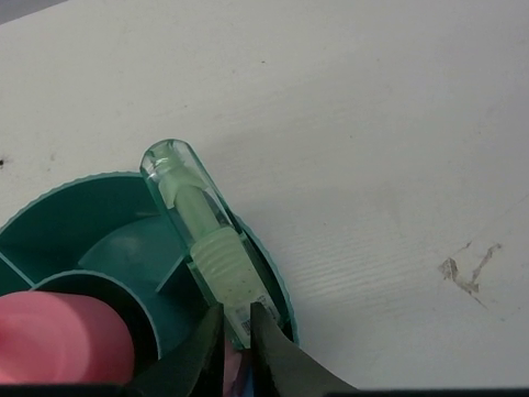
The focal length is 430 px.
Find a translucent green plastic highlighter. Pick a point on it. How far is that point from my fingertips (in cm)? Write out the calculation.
Where the fingertips would meet: at (237, 303), depth ≈ 14.9 cm
Translucent green plastic highlighter: at (187, 197), depth ≈ 15.0 cm
Ahead = object depth - fingertip depth = 15.0 - 14.9 = 0.1 cm
Right of the fingertips ≈ -1.7 cm
Down from the fingertips ≈ -3.6 cm
Total distance = √(ahead² + right² + down²) = √(0.1² + (-1.7)² + (-3.6)²) = 4.0 cm
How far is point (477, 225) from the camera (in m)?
0.243
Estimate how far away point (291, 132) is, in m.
0.269
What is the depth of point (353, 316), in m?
0.247
